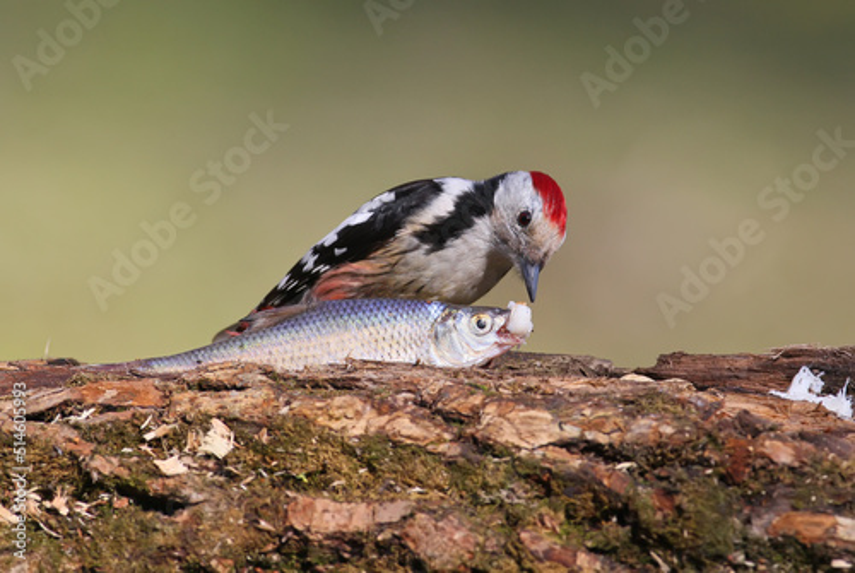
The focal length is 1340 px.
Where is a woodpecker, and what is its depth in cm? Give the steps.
Location: (428, 247)
Endpoints: (216, 336), (565, 206)
Apparent size = √((565 − 216)² + (336 − 206)²) = 372 px
True size ≈ 14.0 cm
Distance from the camera = focal length × true size ÷ apparent size = 1340 × 14.0 ÷ 372 = 50.4 cm
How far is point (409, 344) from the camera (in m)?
0.40
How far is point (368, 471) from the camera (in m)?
0.34
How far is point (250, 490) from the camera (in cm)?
33.9
